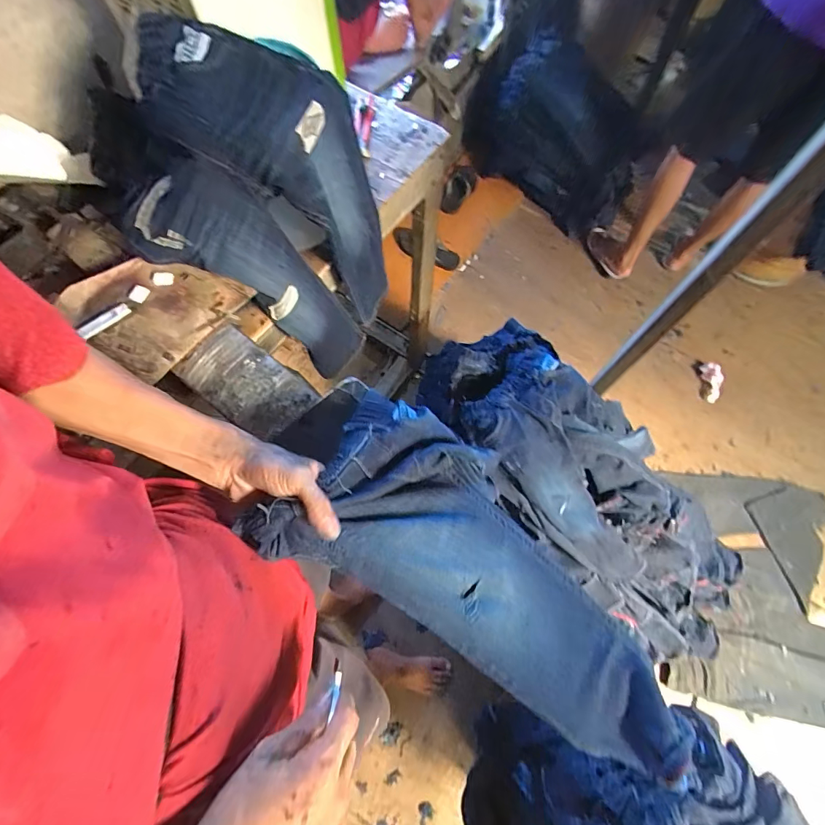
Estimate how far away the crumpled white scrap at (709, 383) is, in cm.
155.2
